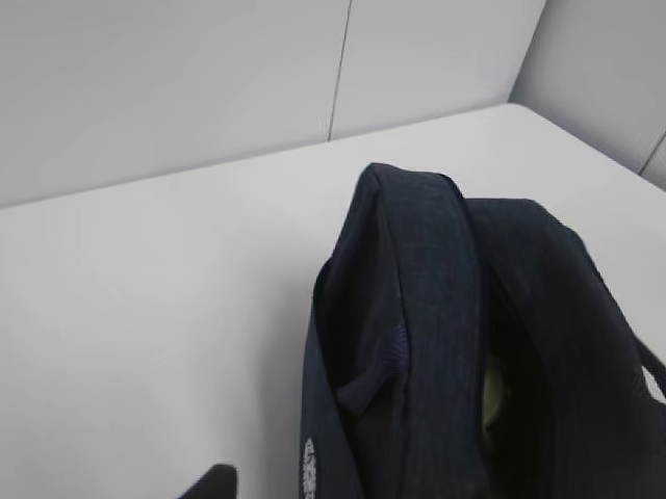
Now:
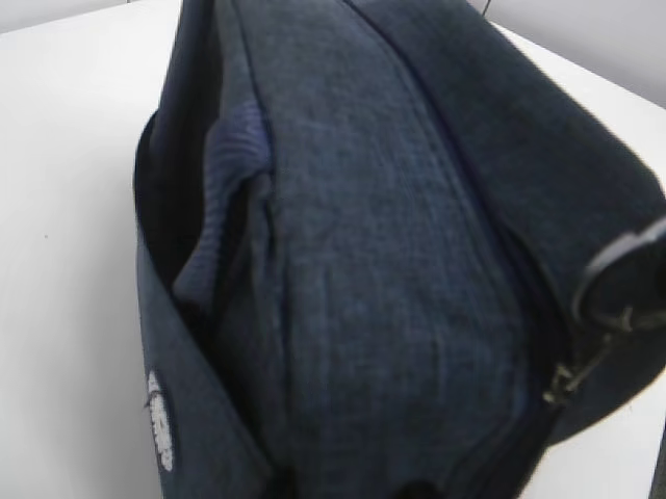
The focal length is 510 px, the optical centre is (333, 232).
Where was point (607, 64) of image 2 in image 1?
out of view
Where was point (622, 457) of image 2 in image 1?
out of view
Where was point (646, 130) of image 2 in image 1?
out of view
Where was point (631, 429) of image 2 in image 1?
out of view
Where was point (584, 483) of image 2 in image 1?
out of view
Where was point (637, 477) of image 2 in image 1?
out of view
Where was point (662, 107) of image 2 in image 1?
out of view
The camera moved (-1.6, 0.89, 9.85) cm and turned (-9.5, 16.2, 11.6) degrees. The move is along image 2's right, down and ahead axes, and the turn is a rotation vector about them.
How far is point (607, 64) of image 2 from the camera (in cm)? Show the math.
Match in image 1: out of view, so can't triangulate
Depth ≈ 66.3 cm
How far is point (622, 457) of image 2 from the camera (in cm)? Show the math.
Match in image 1: out of view, so can't triangulate
Depth ≈ 30.9 cm
